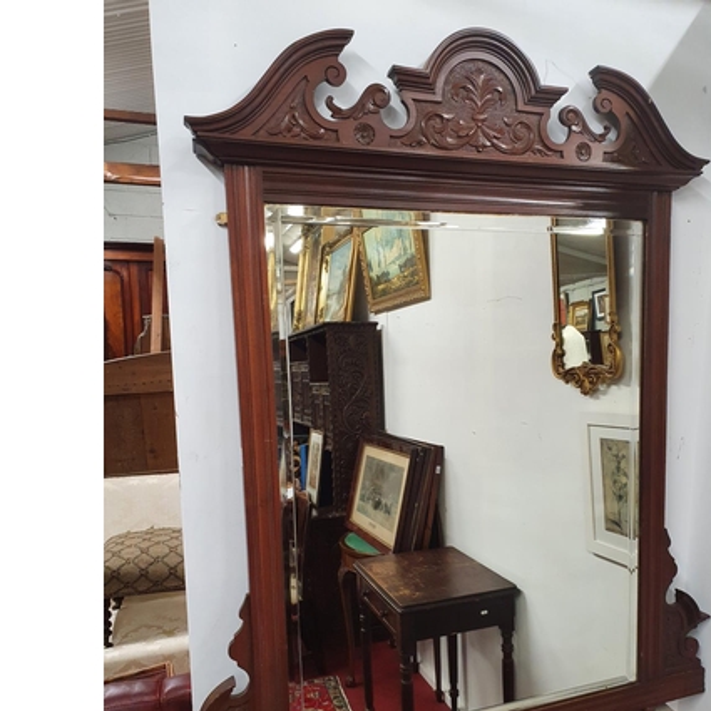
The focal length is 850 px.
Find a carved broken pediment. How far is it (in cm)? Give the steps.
Pixel: (447, 114)
Edge pixels: (186, 119), (703, 164)
Apparent size = sqrt((703 - 186)^2 + (164 - 119)^2) = 519 px
Real size: about 113.0 cm
Depth = focal length * real size / apparent size = 850 * 113.0 / 519 = 185.1 cm
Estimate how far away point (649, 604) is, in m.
2.172
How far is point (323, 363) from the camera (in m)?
1.947
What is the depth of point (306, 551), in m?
1.913
